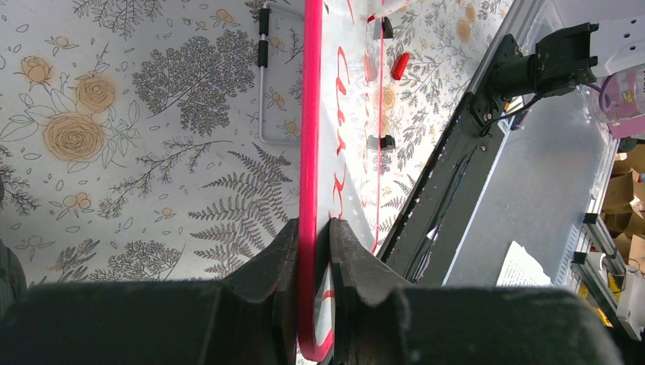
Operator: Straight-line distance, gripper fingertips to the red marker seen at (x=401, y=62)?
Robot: The red marker seen at (x=401, y=62) lies roughly 377 mm from the fingertips.
